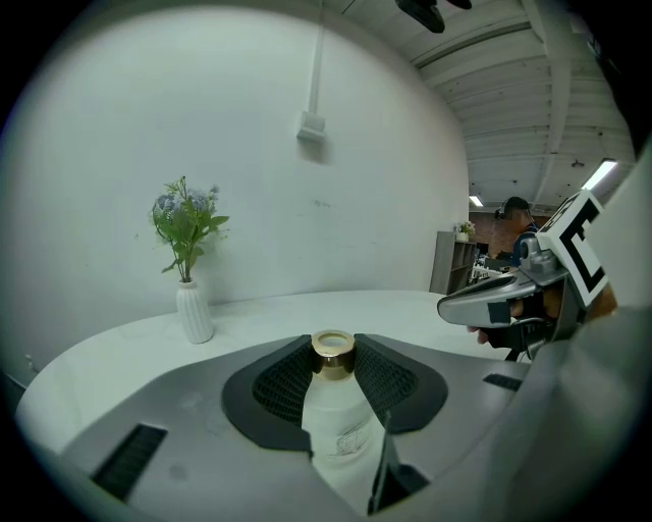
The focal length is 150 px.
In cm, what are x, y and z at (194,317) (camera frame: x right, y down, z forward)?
(-24.3, 10.4, 21.9)

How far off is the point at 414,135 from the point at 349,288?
0.938 metres

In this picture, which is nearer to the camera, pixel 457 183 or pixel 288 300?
pixel 288 300

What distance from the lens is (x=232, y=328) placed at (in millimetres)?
292

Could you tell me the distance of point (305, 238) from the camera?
1.605ft

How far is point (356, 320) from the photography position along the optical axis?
1.198 feet

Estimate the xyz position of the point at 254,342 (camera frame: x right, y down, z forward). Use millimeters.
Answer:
(-143, 158, 263)

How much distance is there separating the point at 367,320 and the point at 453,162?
5.059ft

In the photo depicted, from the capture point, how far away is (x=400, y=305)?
446mm

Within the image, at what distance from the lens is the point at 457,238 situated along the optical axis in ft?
3.432

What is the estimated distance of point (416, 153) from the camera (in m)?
0.699

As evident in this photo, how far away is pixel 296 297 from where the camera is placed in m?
0.479

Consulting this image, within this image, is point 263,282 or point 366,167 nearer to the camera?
point 263,282

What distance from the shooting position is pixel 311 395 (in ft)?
0.540

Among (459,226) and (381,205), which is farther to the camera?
(459,226)

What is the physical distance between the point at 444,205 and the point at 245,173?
1234mm

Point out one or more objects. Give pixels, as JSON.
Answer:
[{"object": "small bottle", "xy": [336, 422]}]

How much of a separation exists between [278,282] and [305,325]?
189mm
